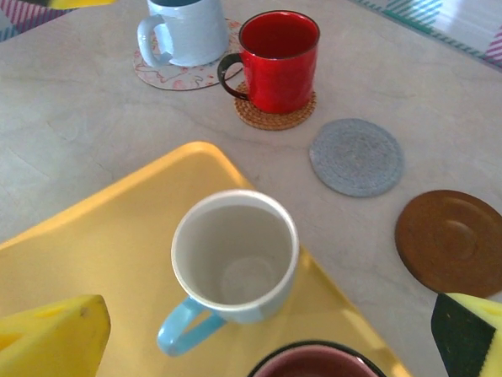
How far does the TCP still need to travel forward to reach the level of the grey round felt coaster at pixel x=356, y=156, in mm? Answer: about 281 millimetres
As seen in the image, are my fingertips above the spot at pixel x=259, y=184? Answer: no
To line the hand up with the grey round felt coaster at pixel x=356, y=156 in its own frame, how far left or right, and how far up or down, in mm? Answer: 99 millimetres to the right; 61 millimetres down
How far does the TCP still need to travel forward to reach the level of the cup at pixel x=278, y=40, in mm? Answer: about 373 millimetres
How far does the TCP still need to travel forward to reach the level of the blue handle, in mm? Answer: about 68 millimetres
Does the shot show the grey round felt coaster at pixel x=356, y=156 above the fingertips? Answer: yes
